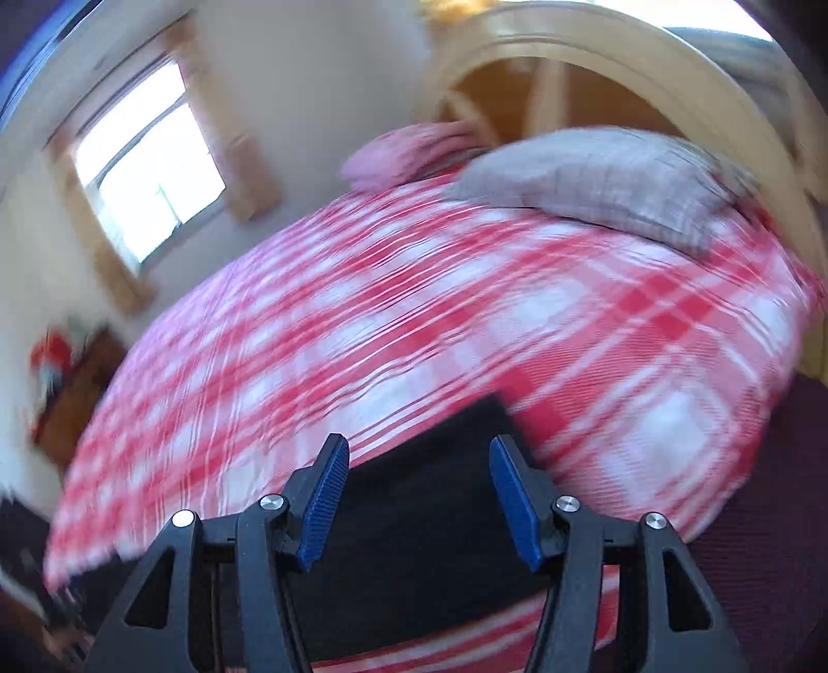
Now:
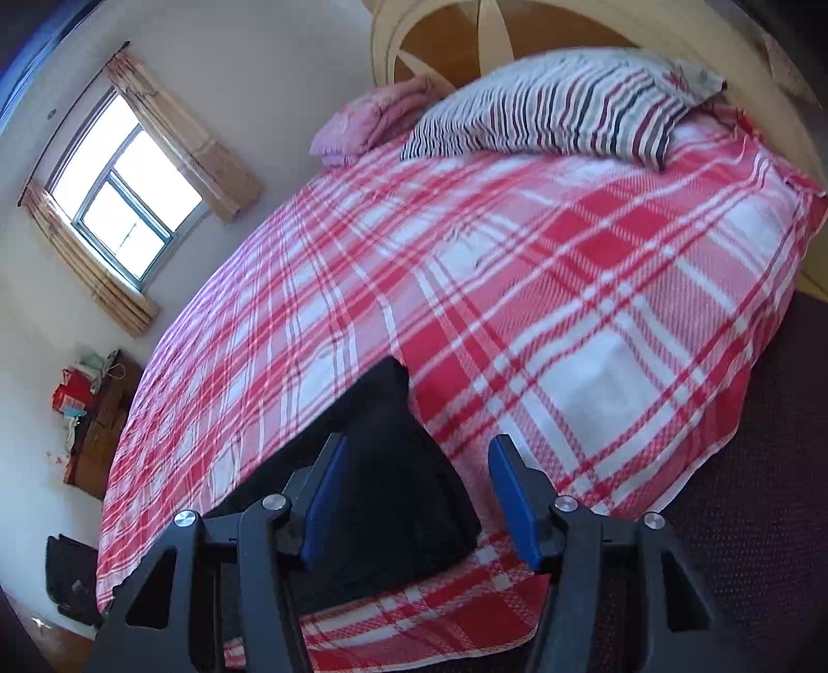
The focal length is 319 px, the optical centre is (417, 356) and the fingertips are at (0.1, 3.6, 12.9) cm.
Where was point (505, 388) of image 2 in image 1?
[600, 429]
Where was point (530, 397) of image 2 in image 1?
[623, 437]
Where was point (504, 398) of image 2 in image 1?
[600, 437]
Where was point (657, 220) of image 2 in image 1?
[702, 304]
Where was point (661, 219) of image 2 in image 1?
[705, 304]
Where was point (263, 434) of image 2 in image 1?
[302, 452]
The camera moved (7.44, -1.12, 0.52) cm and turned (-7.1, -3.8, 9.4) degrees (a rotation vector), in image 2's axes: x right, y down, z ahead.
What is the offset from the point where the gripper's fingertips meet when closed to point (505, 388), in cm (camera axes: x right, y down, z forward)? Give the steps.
Match in image 1: (600, 429)
Lens distortion: too large to triangulate
Depth by eye ≈ 14.6 cm
Right of the camera = (x - centre x) * depth / focal length = (505 - 417) * 14.6 / 319 = 4.0 cm
Down from the camera = (y - centre y) * depth / focal length = (388 - 356) * 14.6 / 319 = 1.5 cm
From the fingertips = (right, down, depth) - fingertips = (4.0, 1.5, 14.6) - (0.1, 3.6, 12.9) = (3.9, -2.1, 1.7) cm
Between the fingers? no
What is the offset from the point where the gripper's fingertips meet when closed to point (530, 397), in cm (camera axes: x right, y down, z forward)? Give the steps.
Match in image 1: (623, 437)
Lens distortion: too large to triangulate
Depth by eye ≈ 13.6 cm
Right of the camera ≈ 5.1 cm
Down from the camera ≈ 1.8 cm
From the fingertips = (right, down, depth) - fingertips = (5.1, 1.8, 13.6) - (0.1, 3.6, 12.9) = (5.0, -1.8, 0.7) cm
Between the fingers? maybe
